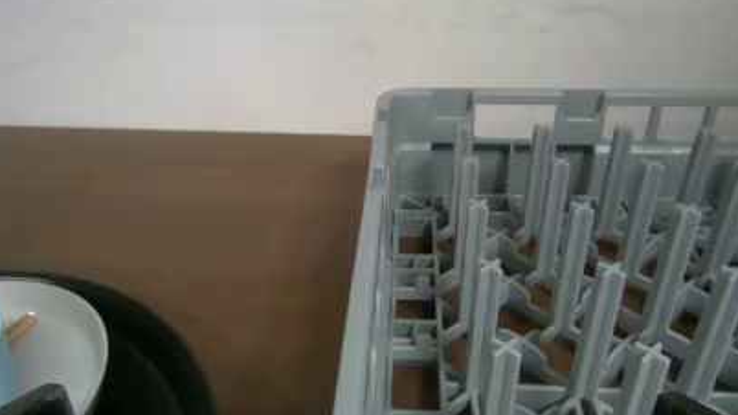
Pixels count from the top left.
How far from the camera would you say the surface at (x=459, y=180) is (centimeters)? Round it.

43 centimeters

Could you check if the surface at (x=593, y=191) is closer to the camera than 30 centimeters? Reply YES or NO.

NO

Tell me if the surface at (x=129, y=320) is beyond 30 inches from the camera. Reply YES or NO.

NO

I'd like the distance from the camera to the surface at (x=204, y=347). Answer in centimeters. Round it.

36 centimeters

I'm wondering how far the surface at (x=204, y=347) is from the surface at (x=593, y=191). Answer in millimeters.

308 millimeters

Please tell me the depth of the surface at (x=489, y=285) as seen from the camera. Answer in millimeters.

270 millimeters

